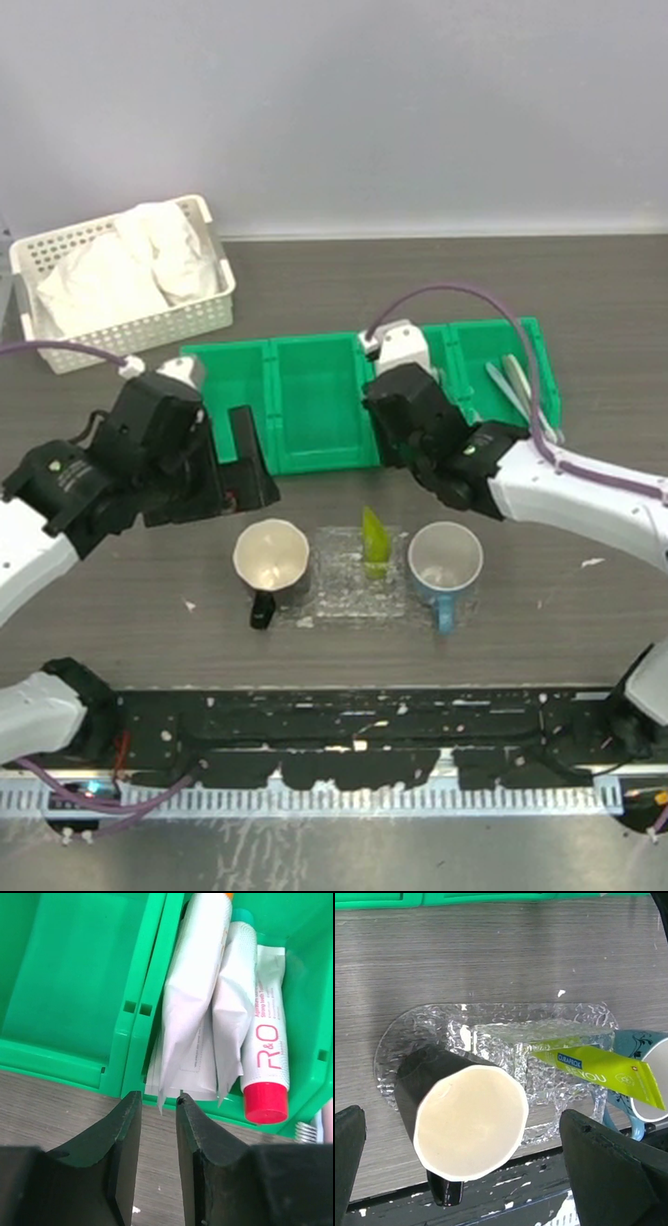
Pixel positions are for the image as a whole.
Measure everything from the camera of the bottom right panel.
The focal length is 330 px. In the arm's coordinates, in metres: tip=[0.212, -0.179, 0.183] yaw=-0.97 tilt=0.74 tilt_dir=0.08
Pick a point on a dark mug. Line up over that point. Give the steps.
Dark mug: at (437, 1073)
Spot straight below the gripper: (421, 1080)
Gap right in the image ≈ 0.011 m
Gap up in the image ≈ 0.003 m
Image right, in the arm's axes = (cos(yaw), sin(yaw)) = (cos(-0.97), sin(-0.97)) = (0.565, -0.825)
Image up, in the arm's axes = (-sin(yaw), cos(yaw)) = (0.825, 0.565)
Move = gap right × image right + gap up × image up = 0.011 × (0.565, -0.825) + 0.003 × (0.825, 0.565) = (0.009, -0.007) m
New position = tip + move = (0.212, -0.179) + (0.009, -0.007) = (0.221, -0.186) m
Length of the move = √(0.009² + (-0.007)²) = 0.011 m
Lined up before moving (within 0.02 m)? 0.011 < 0.02, so yes
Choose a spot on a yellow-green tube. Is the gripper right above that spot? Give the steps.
Yellow-green tube: at (601, 1071)
Spot straight below the gripper: (421, 1080)
Gap right in the image ≈ 0.138 m
Gap up in the image ≈ -0.005 m, ignoring height (the point only appears above the landing spot because of the viewpoint)
Image right, in the arm's axes = (cos(yaw), sin(yaw)) = (cos(-0.97), sin(-0.97)) = (0.565, -0.825)
Image up, in the arm's axes = (-sin(yaw), cos(yaw)) = (0.825, 0.565)
Move = gap right × image right + gap up × image up = 0.138 × (0.565, -0.825) + (-0.005) × (0.825, 0.565) = (0.074, -0.117) m
New position = tip + move = (0.212, -0.179) + (0.074, -0.117) = (0.286, -0.296) m
Length of the move = √(0.074² + (-0.117)²) = 0.138 m
Lined up (within 0.02 m)? 0.138 ≥ 0.02, so no
